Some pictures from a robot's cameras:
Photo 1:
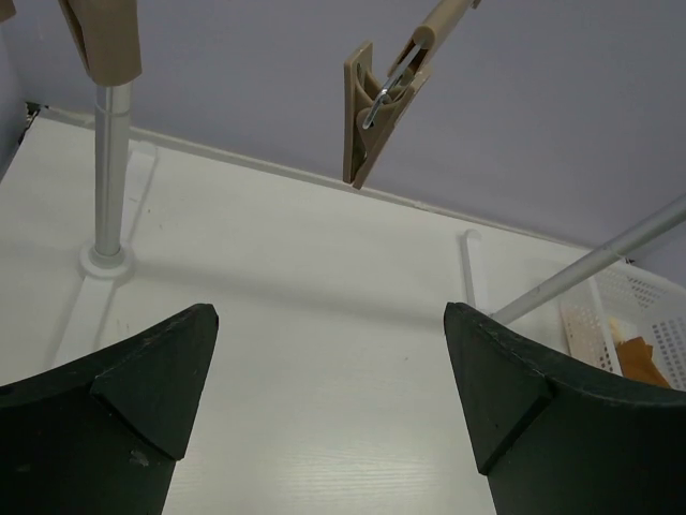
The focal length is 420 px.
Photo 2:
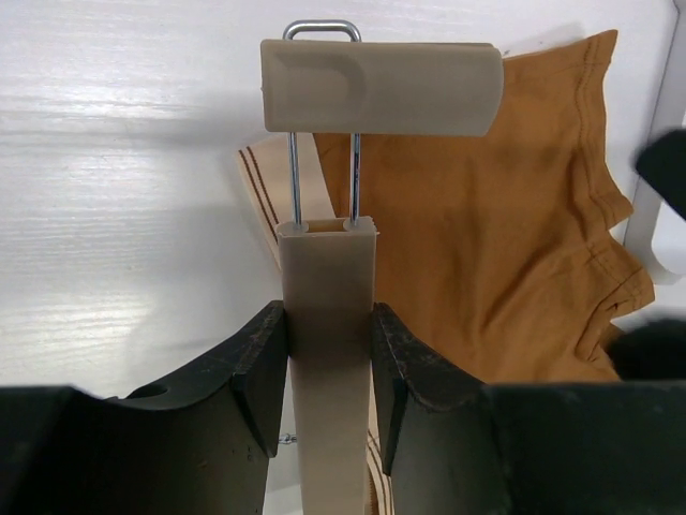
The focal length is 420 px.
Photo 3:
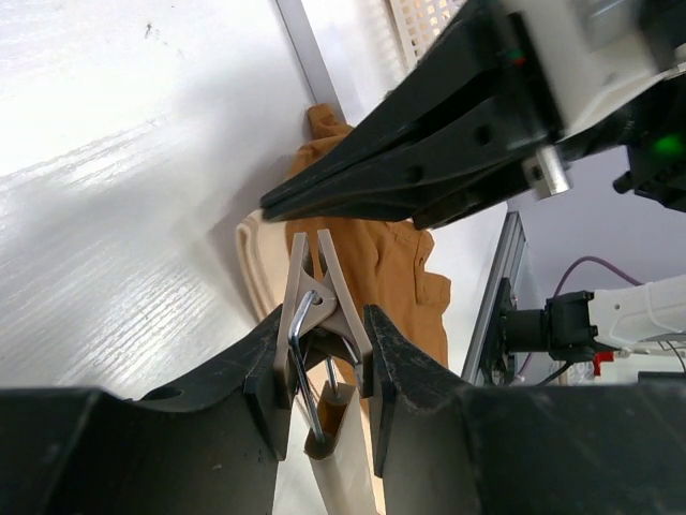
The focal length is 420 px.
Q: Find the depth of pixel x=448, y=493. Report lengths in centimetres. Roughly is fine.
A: 4
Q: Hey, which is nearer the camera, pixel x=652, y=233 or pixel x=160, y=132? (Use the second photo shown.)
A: pixel x=160, y=132
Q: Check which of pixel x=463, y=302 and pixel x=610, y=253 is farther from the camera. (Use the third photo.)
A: pixel x=610, y=253
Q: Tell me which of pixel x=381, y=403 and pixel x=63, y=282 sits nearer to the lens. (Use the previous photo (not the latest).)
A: pixel x=381, y=403
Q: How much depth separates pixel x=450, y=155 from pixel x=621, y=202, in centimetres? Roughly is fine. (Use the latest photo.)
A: 58
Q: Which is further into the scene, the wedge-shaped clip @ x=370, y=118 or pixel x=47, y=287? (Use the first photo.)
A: pixel x=47, y=287
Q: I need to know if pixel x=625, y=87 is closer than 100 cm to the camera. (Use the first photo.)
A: Yes
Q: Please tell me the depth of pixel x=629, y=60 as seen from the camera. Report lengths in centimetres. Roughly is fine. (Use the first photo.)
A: 53
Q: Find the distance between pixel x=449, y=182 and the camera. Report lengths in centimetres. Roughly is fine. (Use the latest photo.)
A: 19
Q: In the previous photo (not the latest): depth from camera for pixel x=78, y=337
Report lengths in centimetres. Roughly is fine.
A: 19
